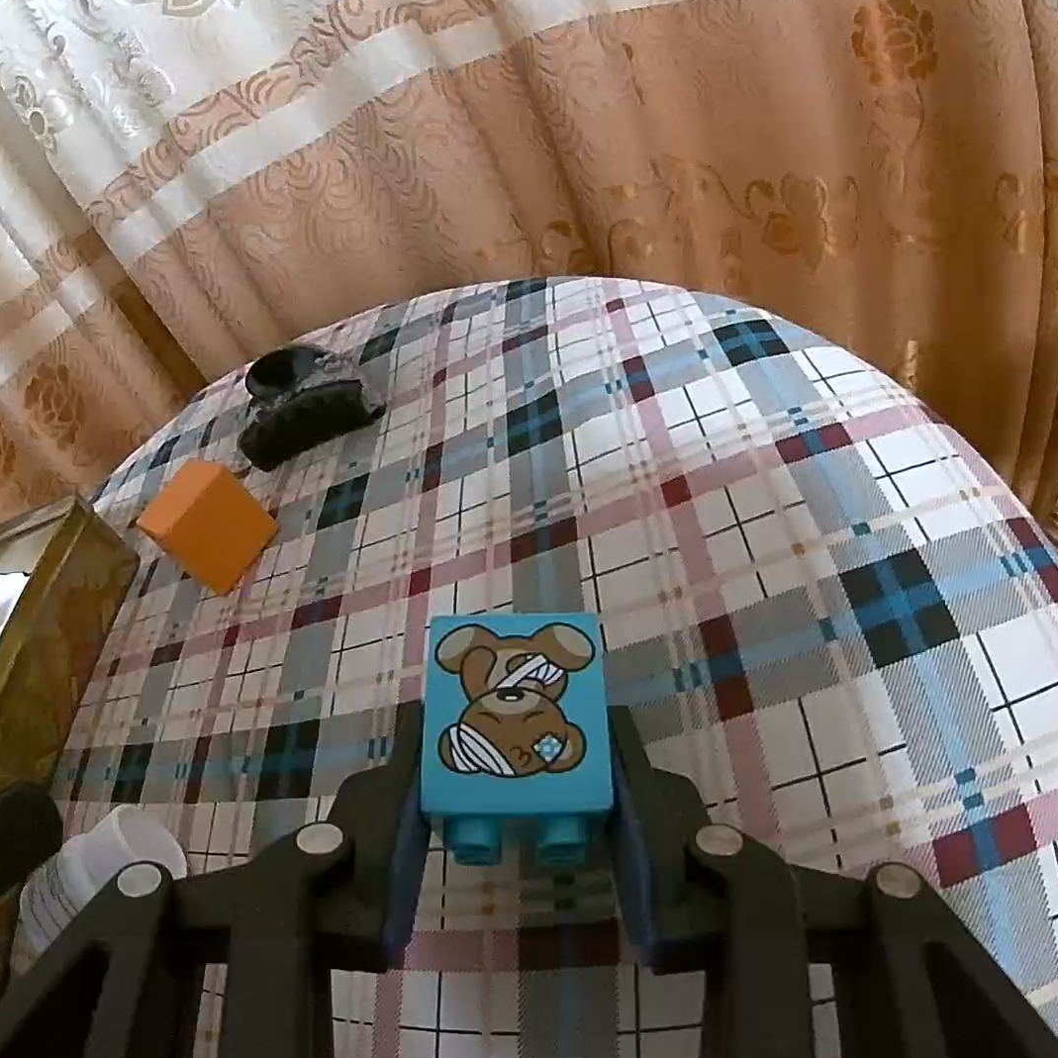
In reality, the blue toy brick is 1.3 in wide.
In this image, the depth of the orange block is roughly 8.4 in.
